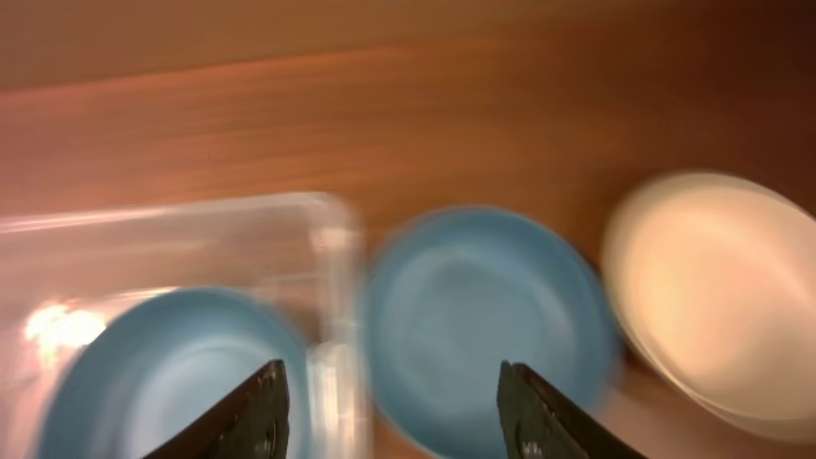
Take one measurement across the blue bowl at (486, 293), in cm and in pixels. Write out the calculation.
True size: about 20.8 cm
Opposite edges: (371, 388), (588, 268)
Apparent size = sqrt((588 - 371)^2 + (388 - 268)^2) = 248 px
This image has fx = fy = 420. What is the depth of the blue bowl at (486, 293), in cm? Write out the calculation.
Depth = focal length * true size / apparent size = 420 * 20.8 / 248 = 35.2 cm
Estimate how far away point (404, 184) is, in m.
0.42
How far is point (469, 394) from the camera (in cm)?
34.7
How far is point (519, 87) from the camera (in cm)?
47.3
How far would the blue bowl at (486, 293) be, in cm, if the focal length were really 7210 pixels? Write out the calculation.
Depth = focal length * true size / apparent size = 7210 * 20.8 / 248 = 604.7 cm
